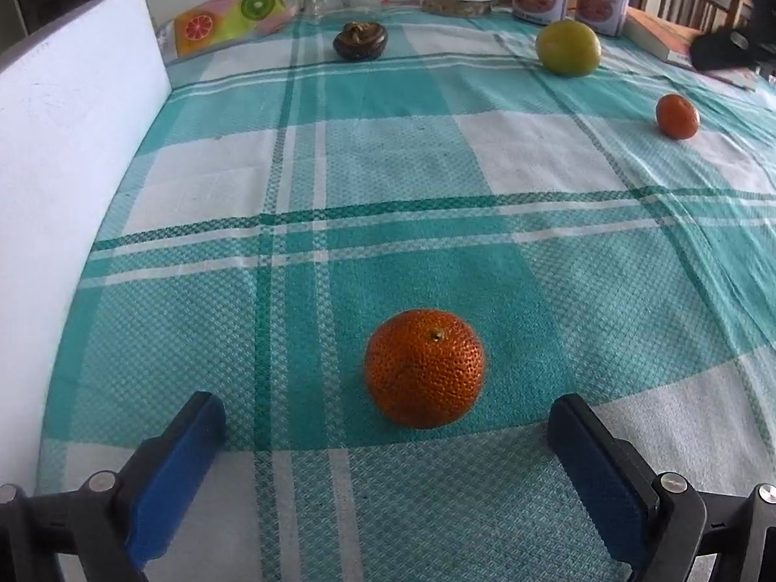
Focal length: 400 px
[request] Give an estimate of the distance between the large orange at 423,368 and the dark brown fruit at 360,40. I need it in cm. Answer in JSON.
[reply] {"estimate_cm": 26.0}
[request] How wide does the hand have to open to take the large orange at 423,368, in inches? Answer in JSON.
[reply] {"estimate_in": 1.2}
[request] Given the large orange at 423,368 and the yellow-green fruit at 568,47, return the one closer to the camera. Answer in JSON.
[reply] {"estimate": "large orange"}
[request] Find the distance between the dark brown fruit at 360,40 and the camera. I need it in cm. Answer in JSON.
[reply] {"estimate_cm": 25.6}
